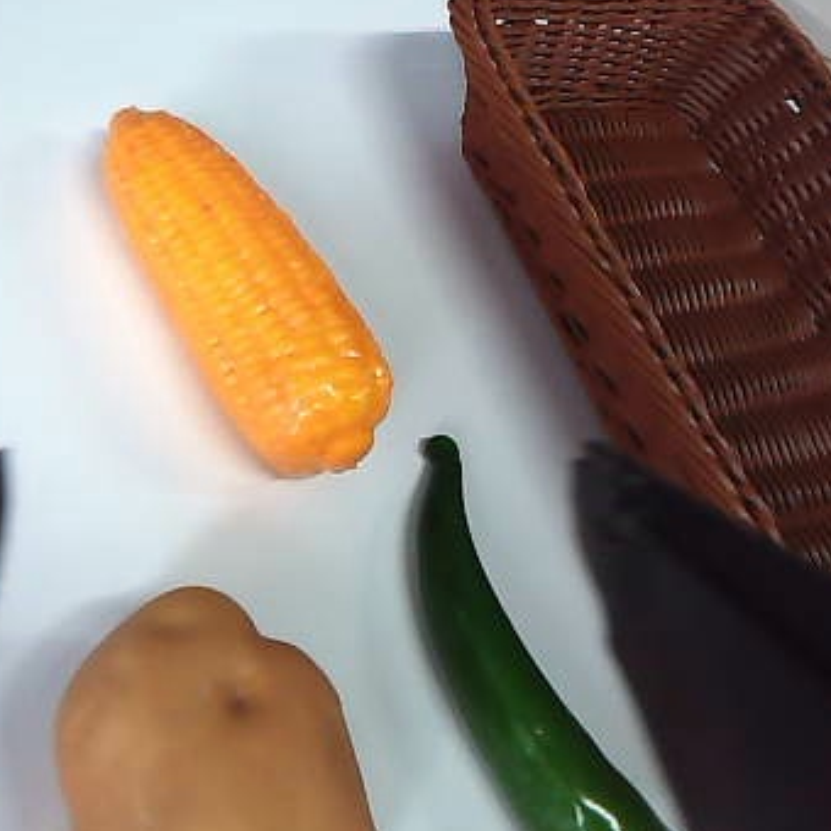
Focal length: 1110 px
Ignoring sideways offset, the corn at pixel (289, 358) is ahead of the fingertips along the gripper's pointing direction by 17.3cm.
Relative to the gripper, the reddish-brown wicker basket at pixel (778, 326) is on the right.
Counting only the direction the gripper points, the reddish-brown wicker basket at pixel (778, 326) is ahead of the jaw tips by 29.8cm.
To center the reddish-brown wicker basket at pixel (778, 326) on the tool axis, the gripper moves 19.5cm to the right and 11.1cm down.
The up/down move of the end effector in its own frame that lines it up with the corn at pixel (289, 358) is 6.6cm down.
